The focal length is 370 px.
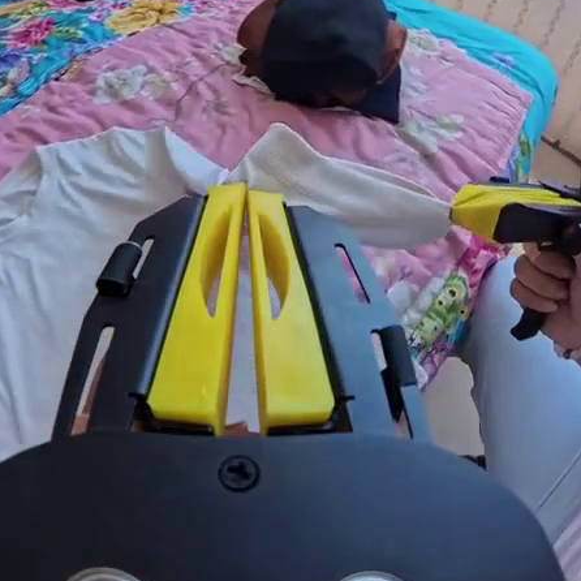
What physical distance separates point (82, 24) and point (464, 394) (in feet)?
5.473

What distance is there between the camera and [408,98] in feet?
2.283

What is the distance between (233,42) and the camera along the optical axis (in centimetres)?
73.8

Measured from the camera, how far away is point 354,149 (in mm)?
625

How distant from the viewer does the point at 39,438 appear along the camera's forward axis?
1.296 ft

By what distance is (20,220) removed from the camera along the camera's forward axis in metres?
0.520

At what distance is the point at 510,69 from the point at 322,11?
22.52 inches

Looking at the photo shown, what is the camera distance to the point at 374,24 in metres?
0.589

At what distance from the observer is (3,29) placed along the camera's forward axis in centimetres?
75.6

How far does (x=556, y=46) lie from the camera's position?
1165 millimetres

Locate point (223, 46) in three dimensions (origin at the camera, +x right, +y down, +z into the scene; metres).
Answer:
(-0.155, -0.574, 0.728)

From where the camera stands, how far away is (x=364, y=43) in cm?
55.6

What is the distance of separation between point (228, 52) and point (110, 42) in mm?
352

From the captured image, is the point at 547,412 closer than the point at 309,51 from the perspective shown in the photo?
Yes

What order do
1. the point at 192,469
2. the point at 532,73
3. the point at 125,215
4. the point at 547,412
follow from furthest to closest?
the point at 532,73, the point at 125,215, the point at 547,412, the point at 192,469

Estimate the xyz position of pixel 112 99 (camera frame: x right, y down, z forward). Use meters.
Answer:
(-0.373, -0.382, 0.630)

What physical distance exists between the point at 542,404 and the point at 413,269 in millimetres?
269

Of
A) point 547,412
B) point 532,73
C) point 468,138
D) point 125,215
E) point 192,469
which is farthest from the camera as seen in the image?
point 532,73

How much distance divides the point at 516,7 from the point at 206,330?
191.4 cm

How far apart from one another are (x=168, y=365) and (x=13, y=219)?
0.651 meters

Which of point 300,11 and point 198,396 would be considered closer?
point 198,396

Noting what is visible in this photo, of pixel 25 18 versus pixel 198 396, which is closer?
pixel 198 396

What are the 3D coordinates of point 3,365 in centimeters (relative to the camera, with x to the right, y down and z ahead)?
(-39.1, 13.2, 42.3)
